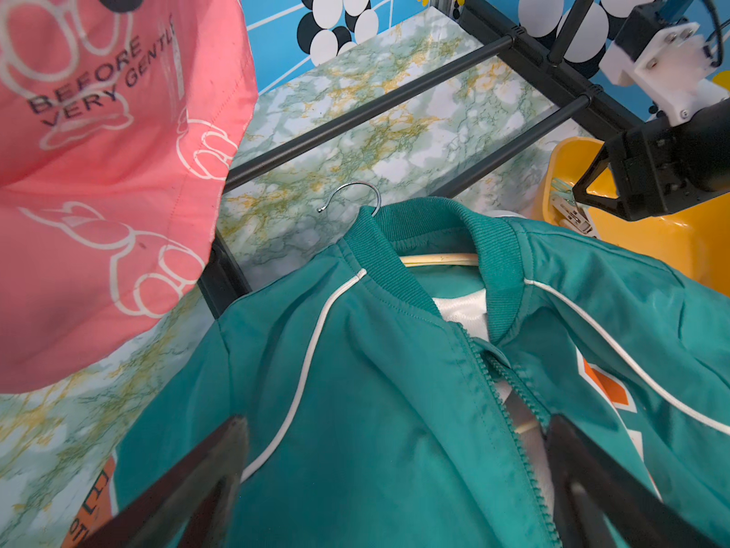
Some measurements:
I'd like the distance from the camera to pixel (183, 485). Use millimeters.
Answer: 75
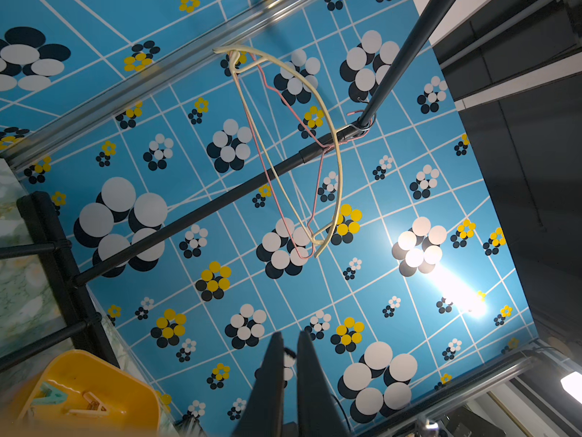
I'd like the distance from the camera to pixel (162, 197). Use millimeters.
Answer: 594
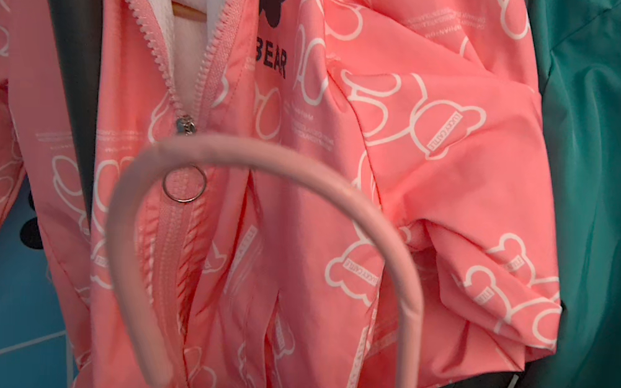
I'd like the distance from the camera to pixel (430, 66). Use millimeters.
Answer: 183
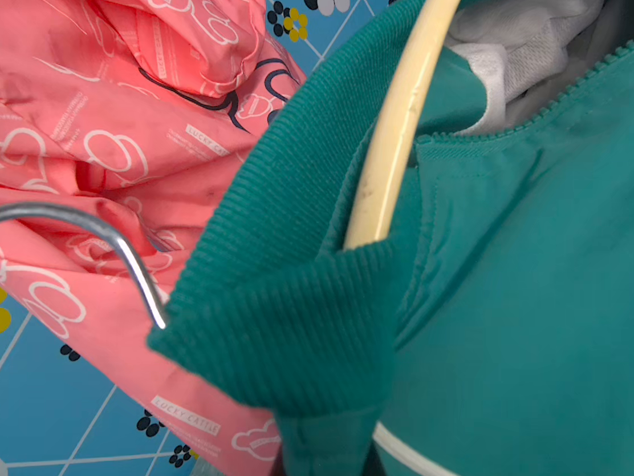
I'd like the distance from the camera to pixel (600, 394). Use millimeters.
Answer: 131
